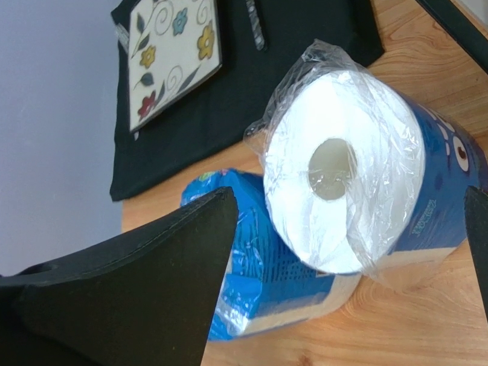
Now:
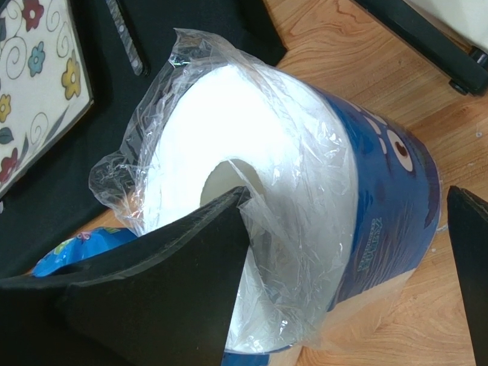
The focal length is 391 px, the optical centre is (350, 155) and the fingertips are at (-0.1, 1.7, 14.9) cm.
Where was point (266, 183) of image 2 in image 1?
[359, 159]
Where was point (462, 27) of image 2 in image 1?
out of view
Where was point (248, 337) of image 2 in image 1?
[326, 257]
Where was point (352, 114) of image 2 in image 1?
[429, 122]
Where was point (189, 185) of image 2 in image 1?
[303, 150]
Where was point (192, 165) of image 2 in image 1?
[308, 136]
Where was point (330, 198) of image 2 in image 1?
[403, 178]
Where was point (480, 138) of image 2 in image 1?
out of view
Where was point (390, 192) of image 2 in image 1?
[446, 183]
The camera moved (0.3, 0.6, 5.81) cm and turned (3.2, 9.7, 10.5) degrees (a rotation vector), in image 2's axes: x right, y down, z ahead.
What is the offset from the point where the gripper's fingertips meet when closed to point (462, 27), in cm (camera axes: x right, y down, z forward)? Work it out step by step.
Match in image 1: out of view, so can't triangulate
Depth by eye ≈ 19.2 cm
Right of the camera = (x - centre x) × depth / focal length = (462 - 350) × 19.2 / 391 = 5.5 cm
Down from the camera = (y - centre y) × depth / focal length = (27 - 155) × 19.2 / 391 = -6.3 cm
From the fingertips = (right, down, depth) - fingertips = (5.5, -6.3, 19.2) - (-0.1, 1.7, 14.9) = (5.6, -8.0, 4.3) cm
Between the fingers? no
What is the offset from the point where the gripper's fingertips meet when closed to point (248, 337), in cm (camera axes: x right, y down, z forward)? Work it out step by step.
Match in image 1: (326, 257)
Lens distortion: small
Corrected for the turn = (326, 257) rotated by (-3.2, -9.7, -10.5) degrees = (280, 292)
Parallax in y = 292 - 337 = -45 px
Pixels from centre = 292 - 155 = 137 px
Depth = (focal length × move down - pixels from centre × move ahead) / parallax = (391 × 0.6 - 137 × 5.81) / (-45) = (234.6 - 795.97) / (-45) = -561.37 / (-45) = 12.5 cm
Right of the camera = (x - centre x) × depth / focal length = (248 - 350) × 12.5 / 391 = -3.3 cm
Down from the camera = (y - centre y) × depth / focal length = (337 - 155) × 12.5 / 391 = 5.8 cm
From the fingertips = (right, down, depth) - fingertips = (-3.3, 5.8, 12.5) - (-0.1, 1.7, 14.9) = (-3.2, 4.1, -2.4) cm
Between the fingers? maybe
